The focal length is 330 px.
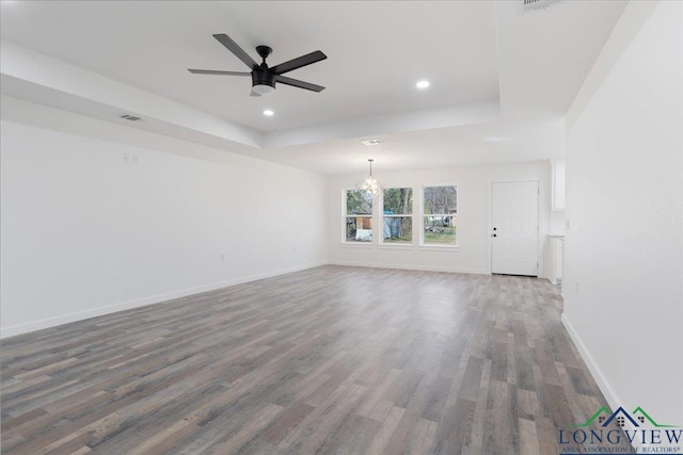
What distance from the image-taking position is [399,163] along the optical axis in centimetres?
747

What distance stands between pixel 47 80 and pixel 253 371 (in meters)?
3.42

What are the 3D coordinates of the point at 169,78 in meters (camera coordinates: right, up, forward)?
(-1.93, 1.67, 3.70)

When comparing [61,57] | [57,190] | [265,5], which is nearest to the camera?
[265,5]

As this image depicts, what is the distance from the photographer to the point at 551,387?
7.66 feet

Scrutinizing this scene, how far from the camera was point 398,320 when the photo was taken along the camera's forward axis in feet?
13.0

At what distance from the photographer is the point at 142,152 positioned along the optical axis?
15.5 feet

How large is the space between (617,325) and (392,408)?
1.48 m

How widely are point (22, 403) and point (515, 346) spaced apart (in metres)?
3.83

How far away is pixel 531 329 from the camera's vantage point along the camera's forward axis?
3604 mm

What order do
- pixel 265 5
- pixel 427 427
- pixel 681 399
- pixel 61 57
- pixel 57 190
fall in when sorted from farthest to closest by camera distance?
1. pixel 57 190
2. pixel 61 57
3. pixel 265 5
4. pixel 427 427
5. pixel 681 399

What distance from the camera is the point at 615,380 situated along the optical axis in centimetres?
205

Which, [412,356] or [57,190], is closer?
[412,356]

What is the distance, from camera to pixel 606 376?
2.21m

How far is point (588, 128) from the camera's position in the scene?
9.16ft

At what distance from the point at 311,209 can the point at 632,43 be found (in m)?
7.29

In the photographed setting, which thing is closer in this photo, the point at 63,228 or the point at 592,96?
the point at 592,96

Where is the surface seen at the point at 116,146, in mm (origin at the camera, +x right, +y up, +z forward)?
(-3010, 1087, 4430)

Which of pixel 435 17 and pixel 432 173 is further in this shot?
pixel 432 173

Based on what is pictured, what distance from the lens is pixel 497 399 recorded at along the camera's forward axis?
7.15ft

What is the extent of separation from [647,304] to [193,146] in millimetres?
5764

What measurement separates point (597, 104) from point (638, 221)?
4.22ft

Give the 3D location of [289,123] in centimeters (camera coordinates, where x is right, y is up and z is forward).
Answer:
(-83, 168, 530)
